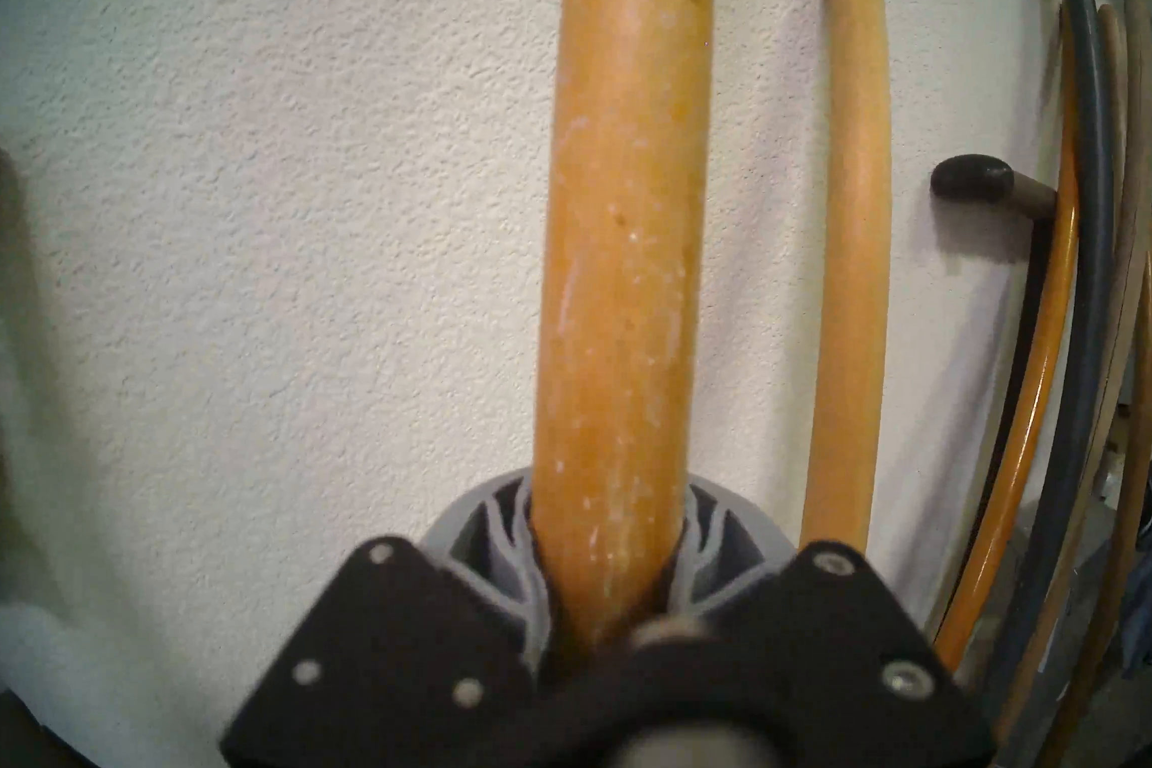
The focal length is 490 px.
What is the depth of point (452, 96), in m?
0.196
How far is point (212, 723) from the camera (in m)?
0.197
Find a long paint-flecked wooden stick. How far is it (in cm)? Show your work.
Position in the image: (859, 205)
Edges: (826, 223), (890, 225)
Size in pixels = √((890 − 826)² + (225 − 223)²) = 64 px
Real size ≈ 2.9 cm
Distance = focal length × real size / size in pixels = 490 × 2.9 / 64 = 22.2 cm
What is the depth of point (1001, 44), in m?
0.366
